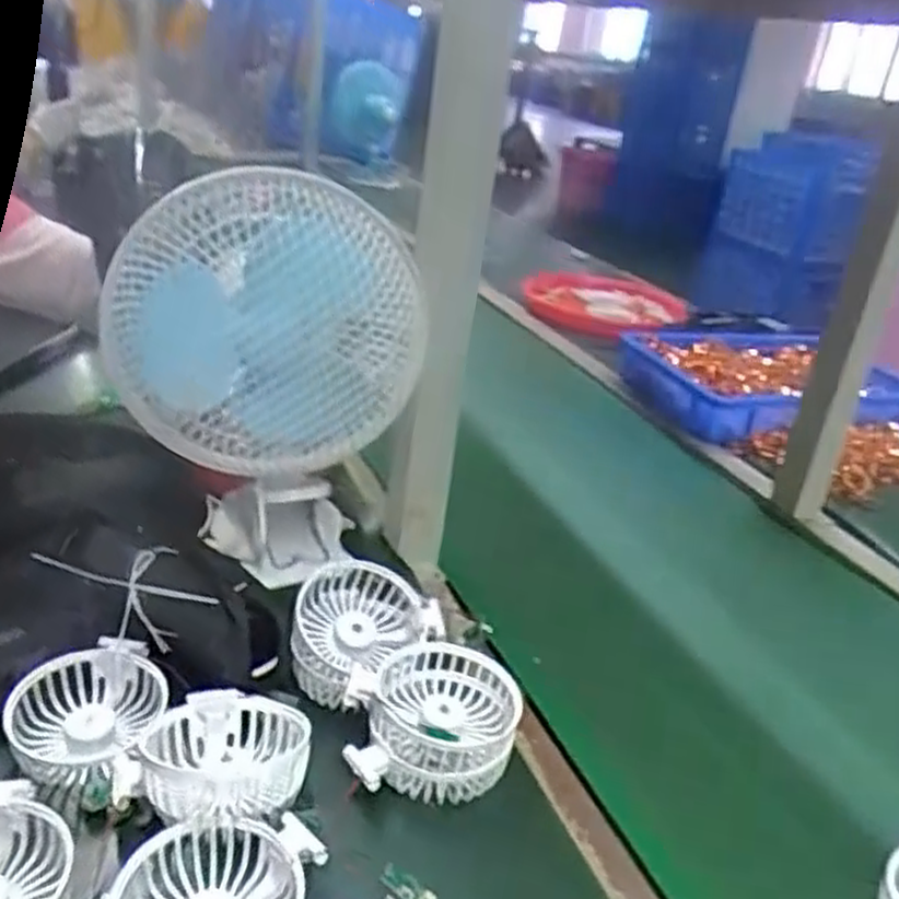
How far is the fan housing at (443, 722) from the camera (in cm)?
53.8
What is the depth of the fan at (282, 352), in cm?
65.0
